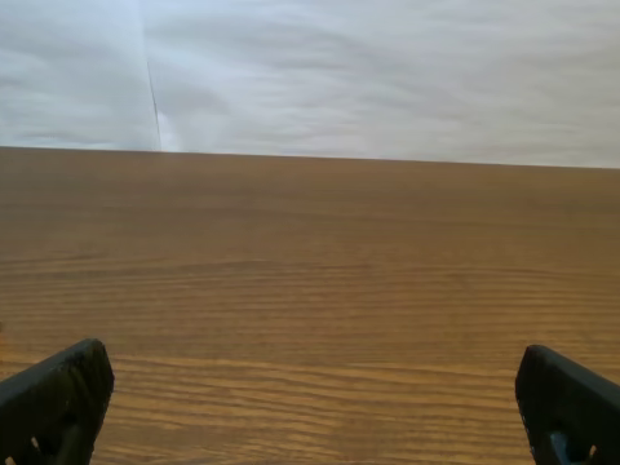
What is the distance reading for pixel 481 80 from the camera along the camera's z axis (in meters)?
0.570

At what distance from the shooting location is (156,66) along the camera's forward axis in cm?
57.1

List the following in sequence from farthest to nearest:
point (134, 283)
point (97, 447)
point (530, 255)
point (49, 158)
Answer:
1. point (49, 158)
2. point (530, 255)
3. point (134, 283)
4. point (97, 447)

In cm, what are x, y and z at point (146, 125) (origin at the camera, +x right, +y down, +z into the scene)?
(-23.9, -15.6, 61.9)

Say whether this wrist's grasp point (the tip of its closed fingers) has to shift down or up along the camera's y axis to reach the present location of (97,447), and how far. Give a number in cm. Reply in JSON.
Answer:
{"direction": "down", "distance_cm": 9.7}

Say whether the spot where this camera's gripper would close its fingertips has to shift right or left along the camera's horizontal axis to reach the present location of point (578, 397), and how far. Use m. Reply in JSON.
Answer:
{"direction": "right", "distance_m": 0.049}

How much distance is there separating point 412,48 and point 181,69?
0.309m

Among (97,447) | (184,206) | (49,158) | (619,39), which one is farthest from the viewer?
(49,158)

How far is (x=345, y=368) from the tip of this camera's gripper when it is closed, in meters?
0.219

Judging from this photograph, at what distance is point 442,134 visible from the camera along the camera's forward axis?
24.21 inches

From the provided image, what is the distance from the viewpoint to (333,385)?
0.293 meters

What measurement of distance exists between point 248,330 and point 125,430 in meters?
0.110

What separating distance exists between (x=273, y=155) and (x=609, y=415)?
1.951ft

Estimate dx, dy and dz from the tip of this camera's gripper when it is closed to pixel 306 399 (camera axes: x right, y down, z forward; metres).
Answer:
(-0.003, 0.081, 0.183)

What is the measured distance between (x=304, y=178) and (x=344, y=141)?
0.098 meters

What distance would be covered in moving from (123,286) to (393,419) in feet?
0.843

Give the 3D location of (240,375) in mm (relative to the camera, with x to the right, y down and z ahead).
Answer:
(-49, 101, 298)

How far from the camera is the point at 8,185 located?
1.756 feet

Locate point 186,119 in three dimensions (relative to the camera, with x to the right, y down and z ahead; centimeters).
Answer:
(-17.8, -16.3, 61.1)

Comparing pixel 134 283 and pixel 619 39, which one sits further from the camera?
pixel 619 39

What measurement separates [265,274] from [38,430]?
32.3 cm

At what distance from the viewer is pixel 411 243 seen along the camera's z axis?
44.8 cm

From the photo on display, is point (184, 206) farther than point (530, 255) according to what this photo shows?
Yes

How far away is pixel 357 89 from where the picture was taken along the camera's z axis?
582 mm

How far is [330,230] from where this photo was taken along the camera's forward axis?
46.6 centimetres

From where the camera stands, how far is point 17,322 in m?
0.336
